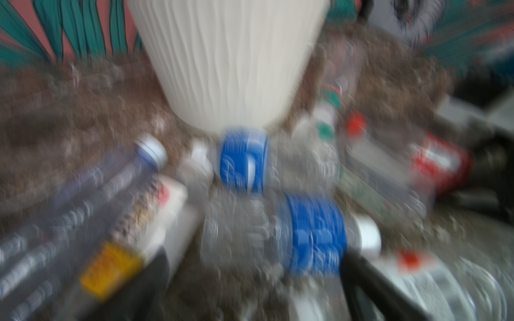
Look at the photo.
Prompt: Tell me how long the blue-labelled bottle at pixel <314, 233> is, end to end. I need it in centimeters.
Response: 15.9 cm

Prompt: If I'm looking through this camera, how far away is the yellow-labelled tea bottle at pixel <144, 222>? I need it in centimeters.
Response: 14.3 cm

